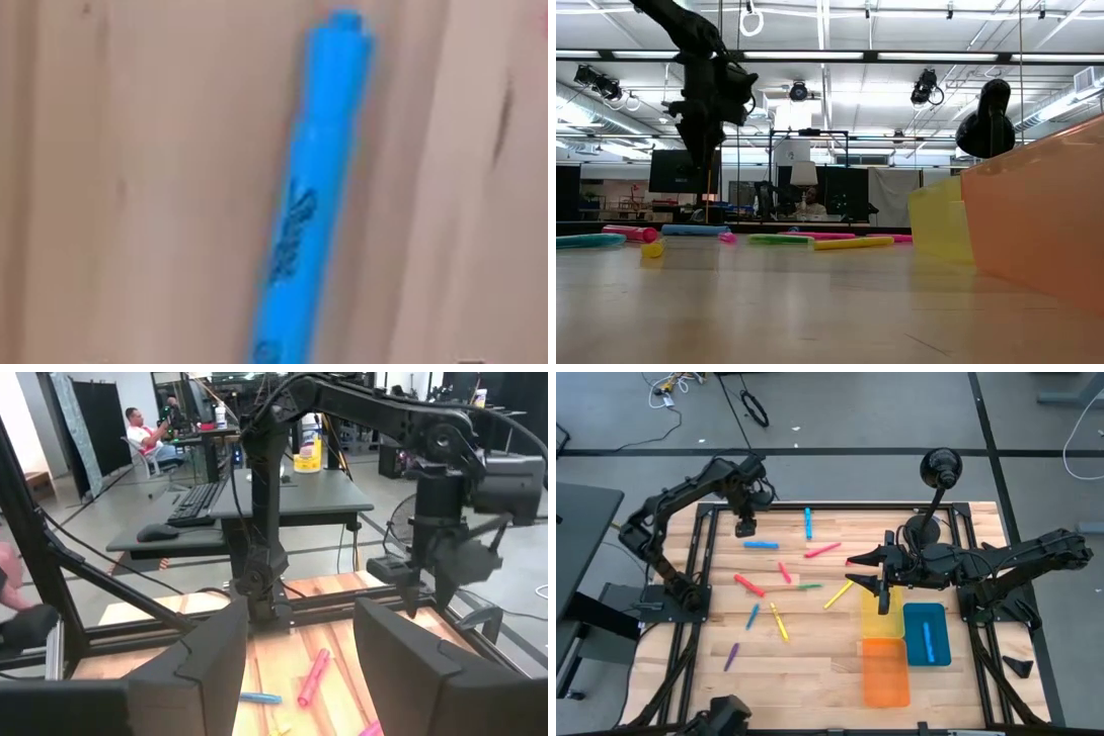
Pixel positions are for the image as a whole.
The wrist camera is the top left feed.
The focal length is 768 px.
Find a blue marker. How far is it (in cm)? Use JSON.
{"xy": [291, 289], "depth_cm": 21.6}
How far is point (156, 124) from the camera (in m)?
0.216
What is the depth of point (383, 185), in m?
0.222
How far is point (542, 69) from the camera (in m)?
0.216
